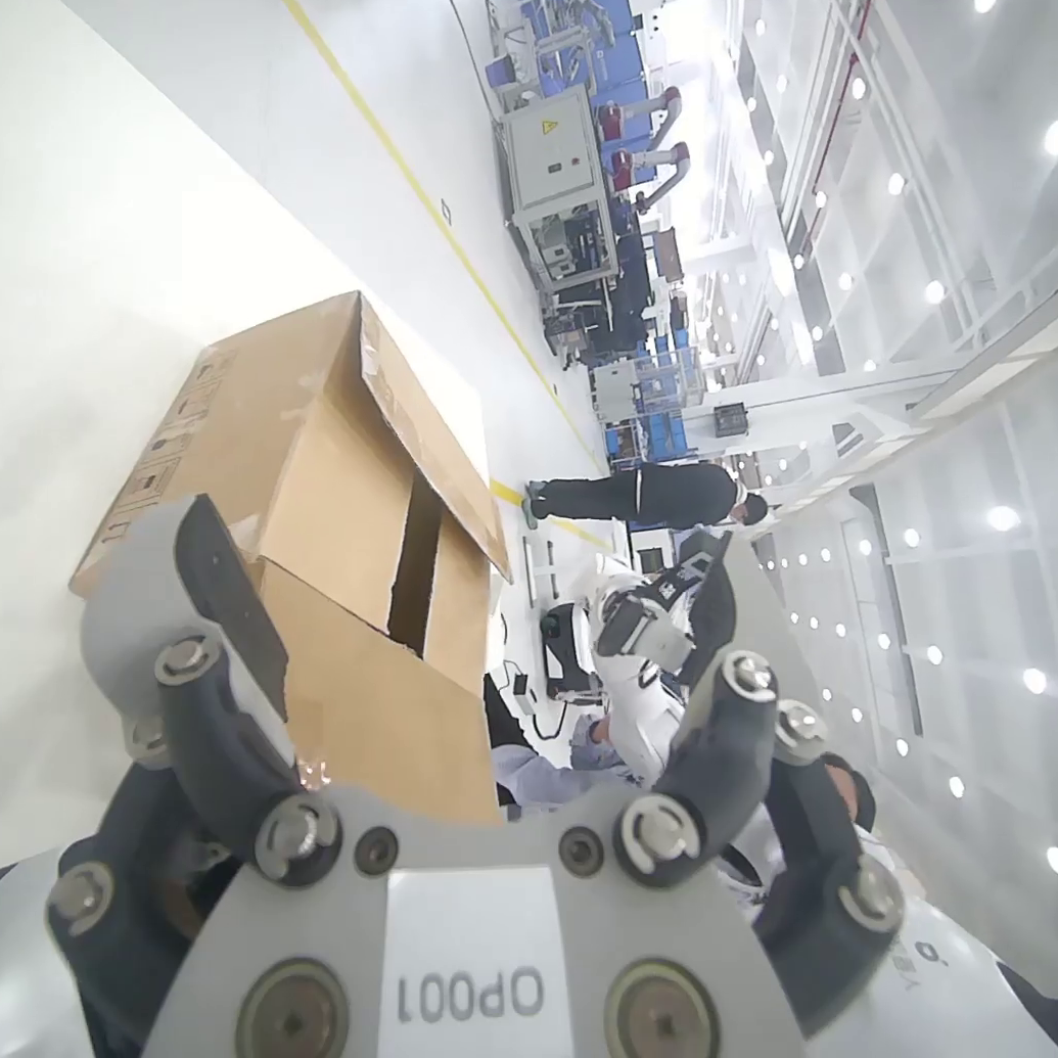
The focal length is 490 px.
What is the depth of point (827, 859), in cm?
6.6
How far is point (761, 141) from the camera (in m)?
6.149
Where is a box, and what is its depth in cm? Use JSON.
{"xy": [359, 516], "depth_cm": 32.8}
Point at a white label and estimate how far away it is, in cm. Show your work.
Position in the image: (472, 977)
Endpoints: (384, 961), (563, 961)
Span in the image = 563 - 384 = 179 px
Physical span ≈ 1.9 cm
Distance from the camera = focal length · physical span / span in the image = 490 · 1.9 / 179 = 5.2 cm
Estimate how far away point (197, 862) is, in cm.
7.5
